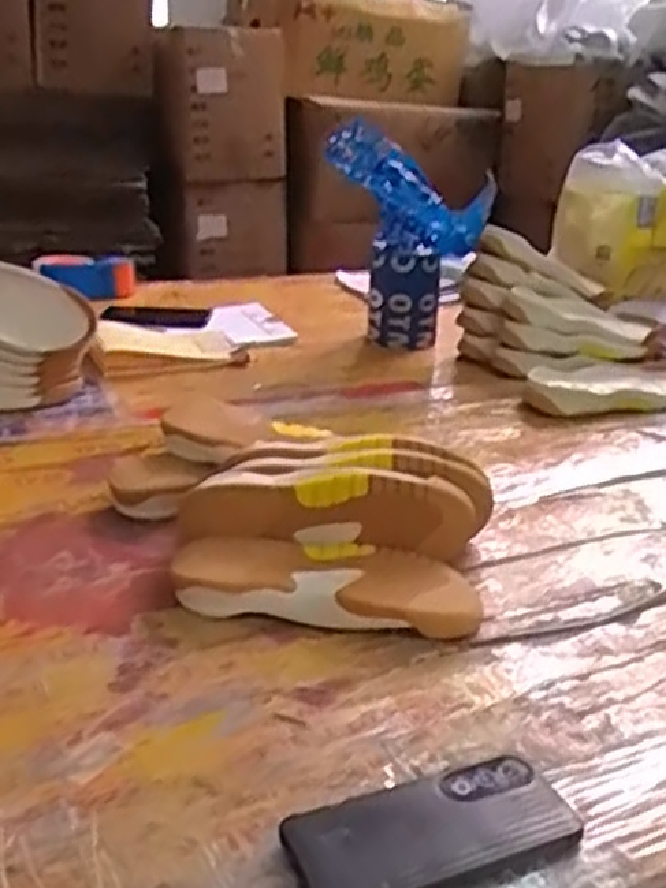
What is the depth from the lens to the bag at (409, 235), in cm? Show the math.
Opposite edges: (377, 127), (378, 345)
Physical size across the line of sight ≈ 32.8 cm
Size in pixels = sqrt((378 - 377)^2 + (345 - 127)^2) = 218 px
Focal length ≈ 970 px
Distance from the camera = focal length * physical size / size in pixels = 970 * 32.8 / 218 = 145.9 cm
